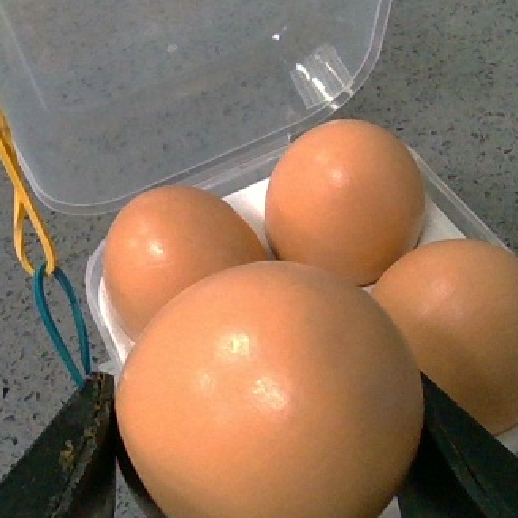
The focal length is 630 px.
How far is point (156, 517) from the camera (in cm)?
8.4
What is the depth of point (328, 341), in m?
0.078
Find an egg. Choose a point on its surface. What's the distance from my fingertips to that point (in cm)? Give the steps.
Where the fingertips would meet: pixel (239, 392), depth ≈ 10.0 cm
Egg: pixel (268, 404), depth ≈ 7.4 cm
Forward = object depth - fingertip depth = 7.4 - 10.0 = -2.6 cm
Right of the fingertips ≈ 0.1 cm
Down from the fingertips ≈ -0.4 cm
Distance = √(forward² + right² + down²) = √((-2.6)² + 0.1² + (-0.4)²) = 2.6 cm
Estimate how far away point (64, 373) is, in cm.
19.2
